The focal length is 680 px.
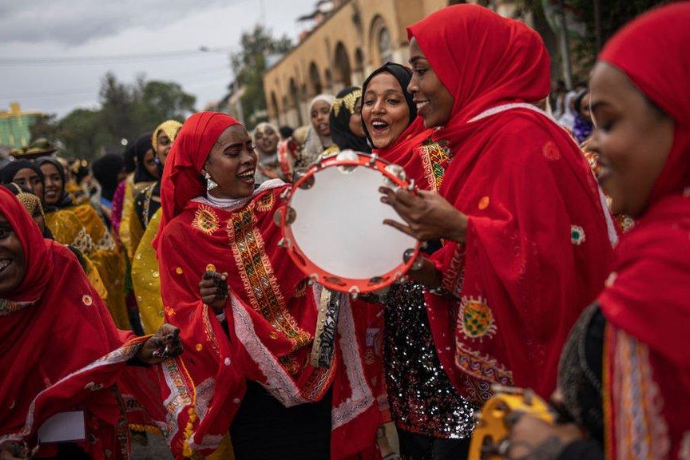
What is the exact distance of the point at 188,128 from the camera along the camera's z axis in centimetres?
317

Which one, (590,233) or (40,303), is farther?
(40,303)

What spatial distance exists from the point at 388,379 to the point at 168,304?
1032mm

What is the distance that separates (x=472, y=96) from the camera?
97.4 inches

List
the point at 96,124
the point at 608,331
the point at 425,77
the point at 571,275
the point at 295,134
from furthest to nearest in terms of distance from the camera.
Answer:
the point at 96,124
the point at 295,134
the point at 425,77
the point at 571,275
the point at 608,331

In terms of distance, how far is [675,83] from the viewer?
4.46ft

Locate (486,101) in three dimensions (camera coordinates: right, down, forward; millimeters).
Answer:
(505, -459, 2408)

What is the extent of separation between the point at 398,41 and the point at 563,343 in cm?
2031

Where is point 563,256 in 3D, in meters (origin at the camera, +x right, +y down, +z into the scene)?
(0.68, 0.08, 2.11)

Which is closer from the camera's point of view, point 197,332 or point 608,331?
point 608,331

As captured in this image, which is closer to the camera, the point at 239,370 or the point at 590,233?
the point at 590,233

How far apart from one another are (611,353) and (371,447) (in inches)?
73.5

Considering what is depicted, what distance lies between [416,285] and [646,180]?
1.47 metres

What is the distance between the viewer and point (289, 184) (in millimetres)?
2768

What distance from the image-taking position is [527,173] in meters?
2.17

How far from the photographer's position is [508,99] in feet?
7.97

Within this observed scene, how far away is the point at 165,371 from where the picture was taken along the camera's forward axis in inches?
118

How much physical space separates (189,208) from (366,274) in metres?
1.19

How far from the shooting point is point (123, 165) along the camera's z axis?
8.04 m

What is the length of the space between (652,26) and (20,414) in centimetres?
251

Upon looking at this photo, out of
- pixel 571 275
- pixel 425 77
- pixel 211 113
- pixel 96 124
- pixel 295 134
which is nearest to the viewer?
pixel 571 275

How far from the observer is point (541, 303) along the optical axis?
6.95 feet

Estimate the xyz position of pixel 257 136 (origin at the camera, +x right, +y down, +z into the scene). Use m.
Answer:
(-1.15, -1.22, 8.87)
